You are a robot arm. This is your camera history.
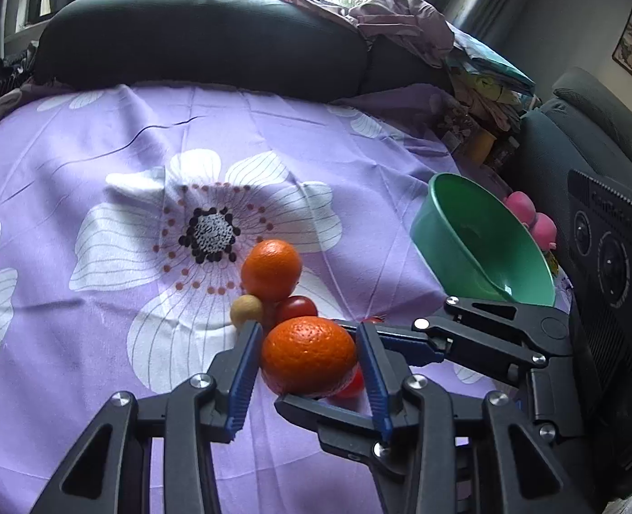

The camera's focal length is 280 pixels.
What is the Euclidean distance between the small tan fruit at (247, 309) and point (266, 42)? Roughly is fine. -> Just about 21 inches.
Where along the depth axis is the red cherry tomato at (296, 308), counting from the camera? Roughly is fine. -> It's 7 inches away.
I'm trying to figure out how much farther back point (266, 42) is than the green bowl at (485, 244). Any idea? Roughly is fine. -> Just about 3 inches.
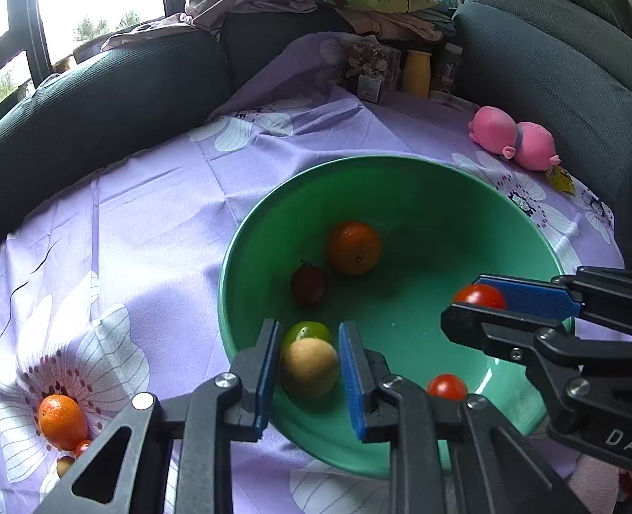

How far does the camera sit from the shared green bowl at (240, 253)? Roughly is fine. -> I'd say 6 inches.
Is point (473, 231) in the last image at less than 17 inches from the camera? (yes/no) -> yes
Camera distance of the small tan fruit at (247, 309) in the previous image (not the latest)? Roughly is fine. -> About 7 inches from the camera.
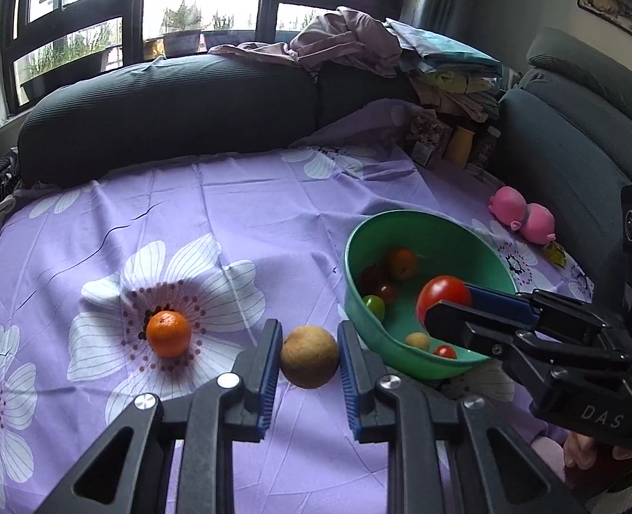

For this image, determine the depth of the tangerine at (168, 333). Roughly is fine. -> About 9 inches.
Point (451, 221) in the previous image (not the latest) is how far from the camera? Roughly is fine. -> Roughly 8 inches from the viewpoint.
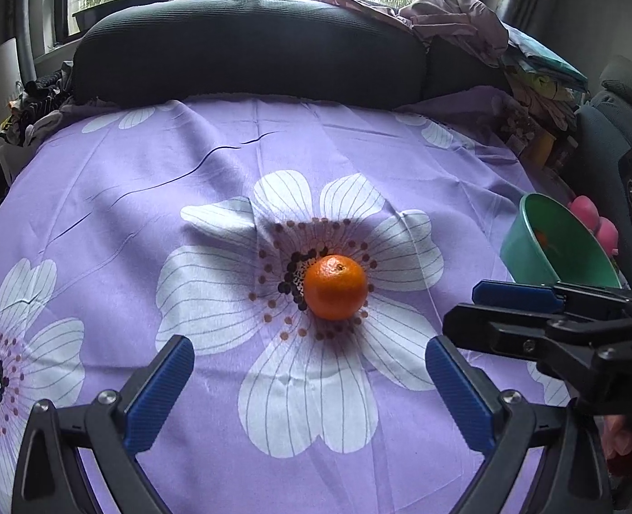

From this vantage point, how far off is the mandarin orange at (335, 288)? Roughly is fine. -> Depth: 7 inches.
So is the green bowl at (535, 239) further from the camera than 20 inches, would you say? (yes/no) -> no
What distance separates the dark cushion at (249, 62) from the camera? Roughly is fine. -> Approximately 16 inches.
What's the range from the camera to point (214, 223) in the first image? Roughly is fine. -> About 8 inches.
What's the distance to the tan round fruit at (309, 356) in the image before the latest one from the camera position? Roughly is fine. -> Close to 4 inches.
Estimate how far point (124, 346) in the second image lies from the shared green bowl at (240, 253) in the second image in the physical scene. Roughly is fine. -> Best guess: 5 inches.
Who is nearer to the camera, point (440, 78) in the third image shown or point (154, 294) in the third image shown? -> It's point (154, 294) in the third image shown.
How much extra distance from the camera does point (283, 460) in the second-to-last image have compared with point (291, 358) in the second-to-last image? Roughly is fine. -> by 3 inches
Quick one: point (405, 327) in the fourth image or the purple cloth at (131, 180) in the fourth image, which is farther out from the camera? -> The purple cloth at (131, 180) in the fourth image is further.
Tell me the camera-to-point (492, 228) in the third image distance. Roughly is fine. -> About 20 inches from the camera.
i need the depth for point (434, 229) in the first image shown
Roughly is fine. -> Close to 10 inches.
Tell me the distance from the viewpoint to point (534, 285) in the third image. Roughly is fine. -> 16 inches.
